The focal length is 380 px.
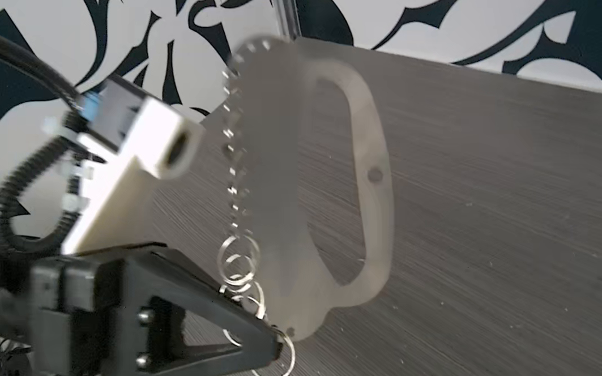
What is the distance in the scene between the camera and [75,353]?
0.471 ft

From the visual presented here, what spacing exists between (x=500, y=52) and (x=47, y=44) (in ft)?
2.213

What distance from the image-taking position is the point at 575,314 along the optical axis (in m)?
0.376

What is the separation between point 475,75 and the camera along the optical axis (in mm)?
642

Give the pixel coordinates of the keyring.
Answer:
[255, 259]

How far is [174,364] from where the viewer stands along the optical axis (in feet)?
0.562

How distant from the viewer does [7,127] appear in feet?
1.773

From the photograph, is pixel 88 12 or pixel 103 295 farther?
pixel 88 12

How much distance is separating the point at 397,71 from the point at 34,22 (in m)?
0.574

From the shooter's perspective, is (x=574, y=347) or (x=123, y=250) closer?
(x=123, y=250)

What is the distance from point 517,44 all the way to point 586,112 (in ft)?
0.443

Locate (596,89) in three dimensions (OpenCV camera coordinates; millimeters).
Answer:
(361, -109, 595)

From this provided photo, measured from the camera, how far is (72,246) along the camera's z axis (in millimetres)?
163

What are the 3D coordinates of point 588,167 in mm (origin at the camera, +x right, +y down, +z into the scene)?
(296, -14, 487)

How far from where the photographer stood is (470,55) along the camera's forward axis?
2.215 ft

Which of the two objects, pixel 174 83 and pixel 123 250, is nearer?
pixel 123 250

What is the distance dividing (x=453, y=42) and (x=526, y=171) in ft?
0.868

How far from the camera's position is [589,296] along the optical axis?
38.7 centimetres
